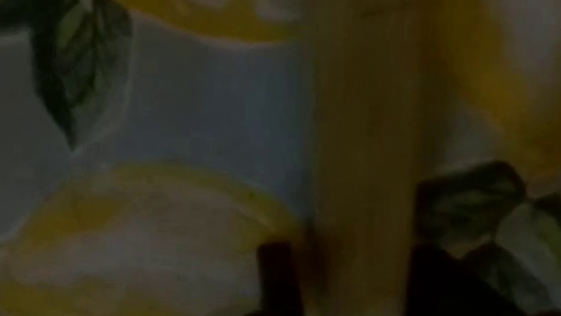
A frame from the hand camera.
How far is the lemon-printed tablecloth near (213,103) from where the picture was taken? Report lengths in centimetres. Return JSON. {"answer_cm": 15.7}
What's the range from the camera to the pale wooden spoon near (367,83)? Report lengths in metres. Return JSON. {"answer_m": 0.152}
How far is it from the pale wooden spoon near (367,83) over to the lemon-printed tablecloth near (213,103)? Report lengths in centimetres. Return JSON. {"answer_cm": 3.2}
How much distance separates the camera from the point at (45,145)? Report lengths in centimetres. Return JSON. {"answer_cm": 16.1}
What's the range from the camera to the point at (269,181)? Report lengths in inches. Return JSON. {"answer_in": 6.4}
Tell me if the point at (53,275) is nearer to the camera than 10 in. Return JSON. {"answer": true}
